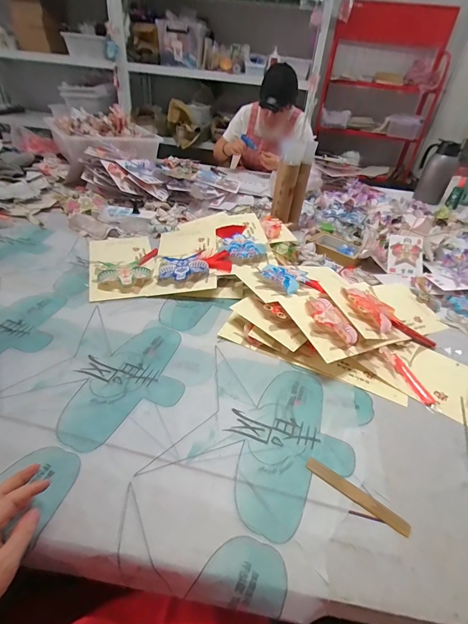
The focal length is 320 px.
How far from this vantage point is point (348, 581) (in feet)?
1.205

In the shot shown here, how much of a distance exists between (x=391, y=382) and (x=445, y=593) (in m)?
0.324

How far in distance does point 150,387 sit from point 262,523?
279 millimetres

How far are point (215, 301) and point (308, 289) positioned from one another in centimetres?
22.9

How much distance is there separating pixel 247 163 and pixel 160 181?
930 mm

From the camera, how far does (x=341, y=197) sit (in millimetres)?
1504

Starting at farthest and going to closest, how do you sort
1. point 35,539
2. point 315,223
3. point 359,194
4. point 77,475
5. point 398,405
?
point 359,194, point 315,223, point 398,405, point 77,475, point 35,539

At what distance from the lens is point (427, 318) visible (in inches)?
31.25

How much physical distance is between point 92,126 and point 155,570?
1714 mm

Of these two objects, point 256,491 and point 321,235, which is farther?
point 321,235

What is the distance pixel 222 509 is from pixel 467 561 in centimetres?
30.8

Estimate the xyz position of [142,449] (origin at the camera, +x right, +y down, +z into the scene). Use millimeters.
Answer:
(-136, 205, 472)

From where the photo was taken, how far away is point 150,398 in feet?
1.782

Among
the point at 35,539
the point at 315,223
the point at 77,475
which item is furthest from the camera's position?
the point at 315,223

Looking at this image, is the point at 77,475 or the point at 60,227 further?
the point at 60,227

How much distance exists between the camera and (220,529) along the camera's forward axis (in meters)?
0.393

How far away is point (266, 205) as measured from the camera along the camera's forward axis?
4.434ft

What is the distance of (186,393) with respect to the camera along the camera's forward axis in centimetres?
55.9

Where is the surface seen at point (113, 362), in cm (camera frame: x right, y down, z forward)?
(-22.9, 9.6, 60.1)

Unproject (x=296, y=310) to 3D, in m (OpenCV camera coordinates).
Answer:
(0.133, -0.003, 0.672)

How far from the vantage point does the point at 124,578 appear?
37.2 centimetres

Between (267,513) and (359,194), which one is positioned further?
(359,194)

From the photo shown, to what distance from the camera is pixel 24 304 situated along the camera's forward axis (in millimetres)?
719
